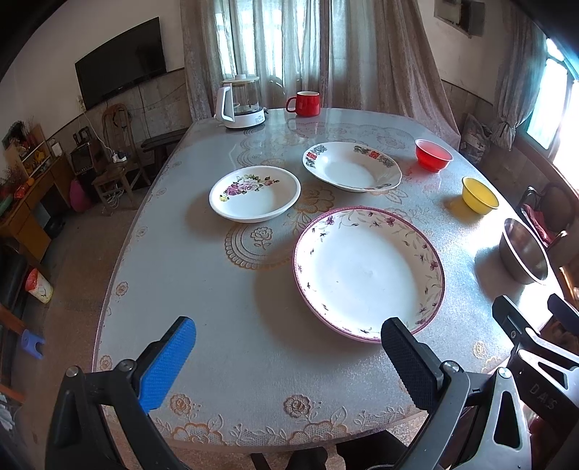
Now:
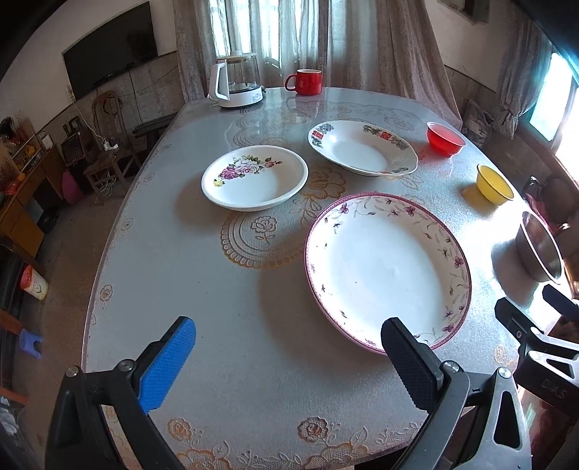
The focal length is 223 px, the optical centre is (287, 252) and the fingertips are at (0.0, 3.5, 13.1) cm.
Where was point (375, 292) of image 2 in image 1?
[354, 290]
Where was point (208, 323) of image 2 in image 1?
[210, 315]
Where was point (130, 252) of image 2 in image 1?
[145, 255]
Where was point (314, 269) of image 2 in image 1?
[301, 270]
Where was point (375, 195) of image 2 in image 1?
[358, 209]
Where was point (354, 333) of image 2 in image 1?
[333, 322]
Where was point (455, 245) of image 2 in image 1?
[431, 250]
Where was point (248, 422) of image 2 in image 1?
[240, 397]
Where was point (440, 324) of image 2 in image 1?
[414, 319]
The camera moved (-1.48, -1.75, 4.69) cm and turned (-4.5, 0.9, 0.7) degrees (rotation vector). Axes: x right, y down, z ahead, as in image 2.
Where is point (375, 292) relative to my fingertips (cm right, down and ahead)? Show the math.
In image 1: (354, 290)
Lens distortion: too large to triangulate
Depth ≈ 22.1 cm
Right of the camera ≈ 9.2 cm
Down from the camera ≈ 4.2 cm
Offset = (right, down, depth) - fingertips = (9.2, 4.2, 22.1) - (0.0, 3.5, 13.1) = (9.2, 0.7, 9.0) cm
Between the fingers? no
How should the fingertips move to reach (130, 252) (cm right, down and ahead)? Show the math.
In image 1: (145, 255)
Lens distortion: noticeable, but triangulation still works here
Corrected for the turn = (145, 255) rotated by (4.5, -0.9, -0.7) degrees = (140, 239)
Shift in y = 239 - 252 = -13 px
Pixels from centre = 239 - 252 = -13 px
Depth = (focal length × move down - pixels from centre × move ahead) / shift = (223 × (-1.75) - (-13) × 4.69) / (-13) = (-390.25 - (-60.97)) / (-13) = -329.28 / (-13) = 25.3 cm
Right of the camera ≈ -21.8 cm
Down from the camera ≈ 0.0 cm
Offset = (right, down, depth) - fingertips = (-21.8, 0.0, 25.3) - (0.0, 3.5, 13.1) = (-21.8, -3.5, 12.2) cm
Between the fingers? no
